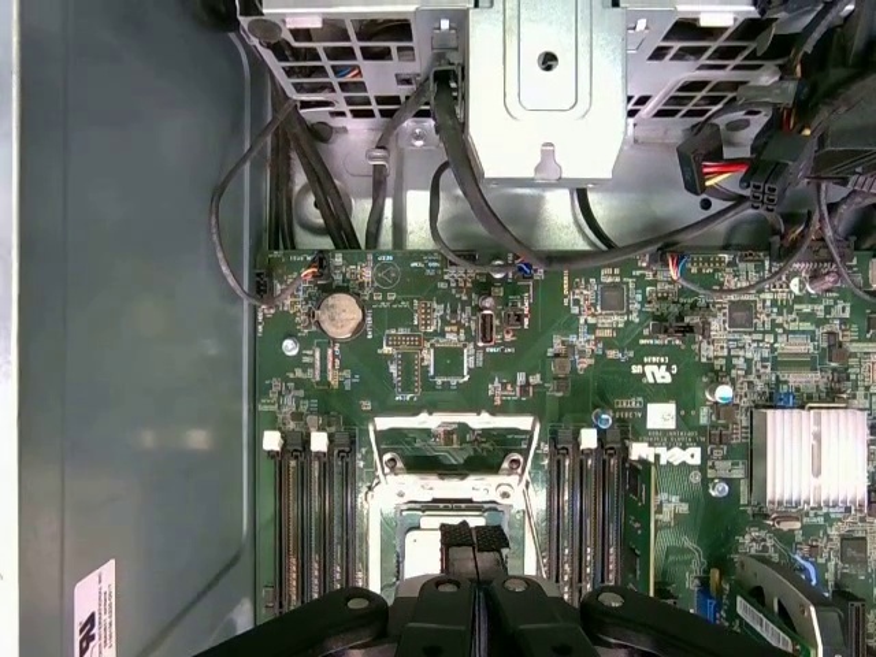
(1) To be placed on the grey metal drive cage, does the round coin battery have to go down or up in the frame?
Solution: Up.
(2) Does the round coin battery exceed the width that fits between gripper fingers opened to 1 cm?
Solution: Yep.
(3) Compared with the round coin battery, is the grey metal drive cage on the right or the left in the picture?
Solution: Right.
